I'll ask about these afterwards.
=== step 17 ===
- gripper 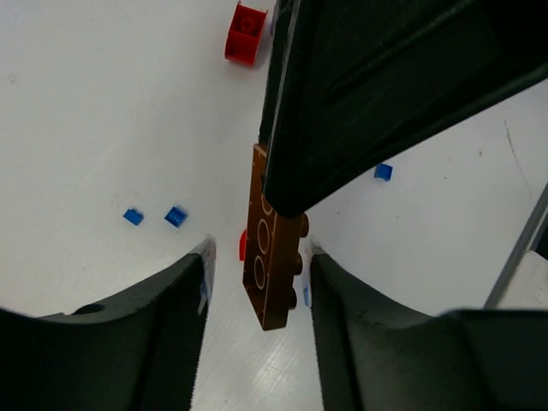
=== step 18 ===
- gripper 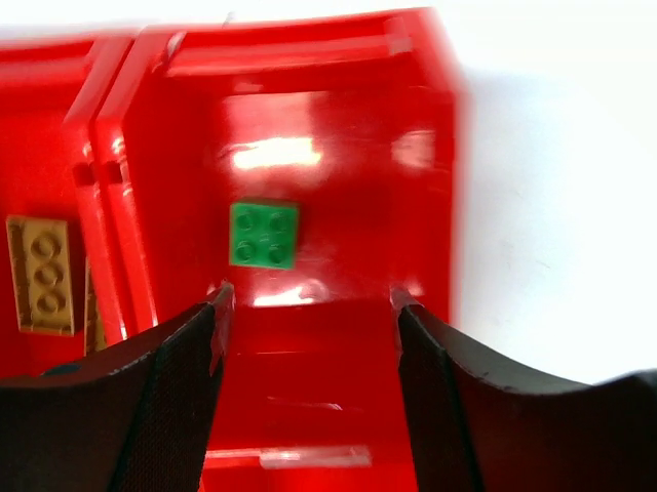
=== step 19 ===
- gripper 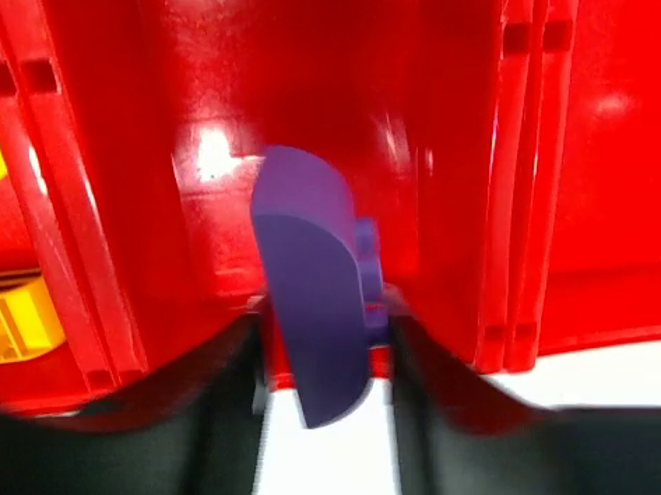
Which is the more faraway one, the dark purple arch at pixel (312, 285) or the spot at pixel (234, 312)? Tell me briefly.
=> That's the spot at pixel (234, 312).
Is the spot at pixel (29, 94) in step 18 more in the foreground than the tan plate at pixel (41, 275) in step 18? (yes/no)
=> Yes
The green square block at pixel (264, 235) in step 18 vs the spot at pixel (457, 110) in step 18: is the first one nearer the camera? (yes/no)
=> No
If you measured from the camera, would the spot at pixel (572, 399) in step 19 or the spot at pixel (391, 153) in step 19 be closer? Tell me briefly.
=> The spot at pixel (391, 153) in step 19, it seems.
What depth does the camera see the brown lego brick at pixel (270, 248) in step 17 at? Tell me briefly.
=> I'd say 11.3 centimetres.
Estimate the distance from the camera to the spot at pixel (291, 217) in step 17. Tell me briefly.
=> It's 10.2 centimetres away.
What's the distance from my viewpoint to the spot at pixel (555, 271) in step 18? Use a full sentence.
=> The camera is 22.7 centimetres from the spot at pixel (555, 271) in step 18.
